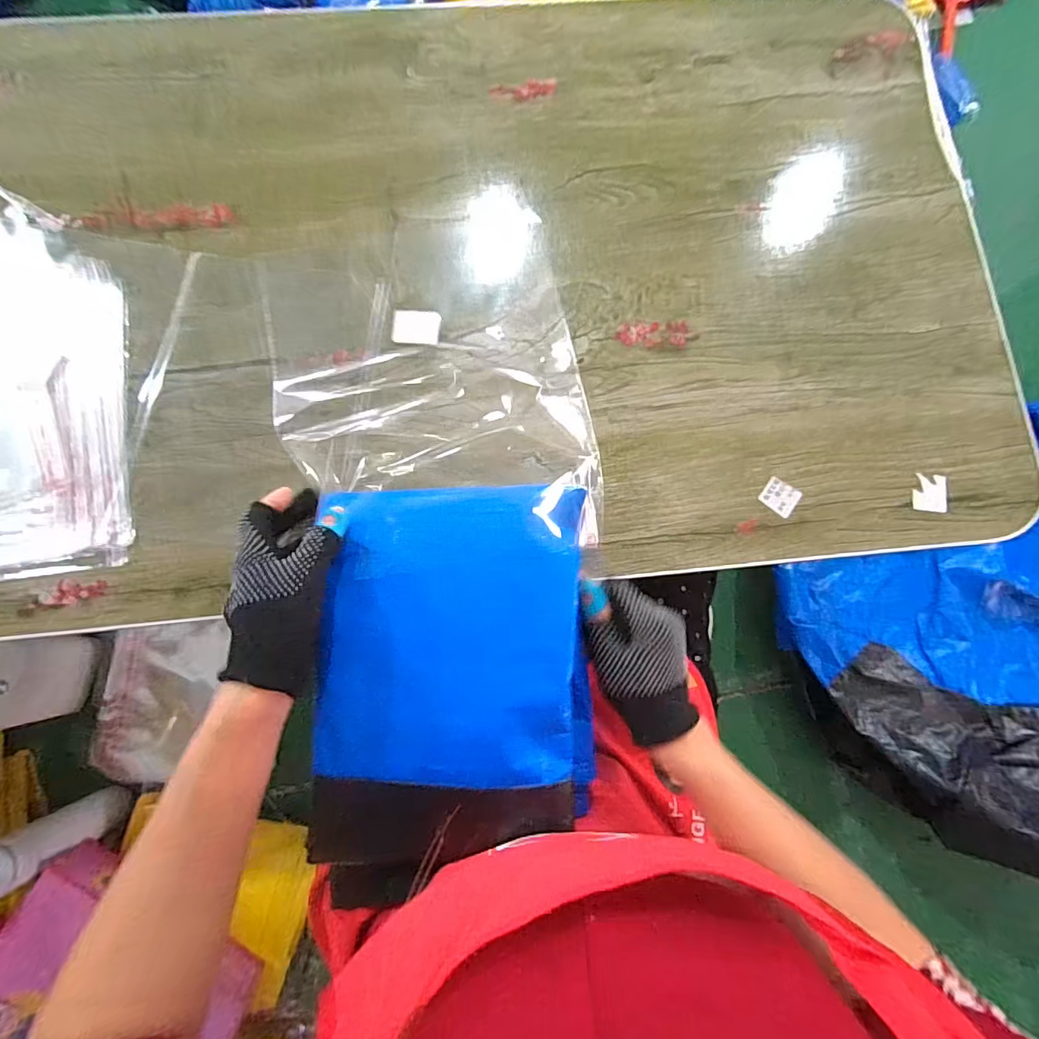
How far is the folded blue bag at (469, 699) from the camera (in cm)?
35.1
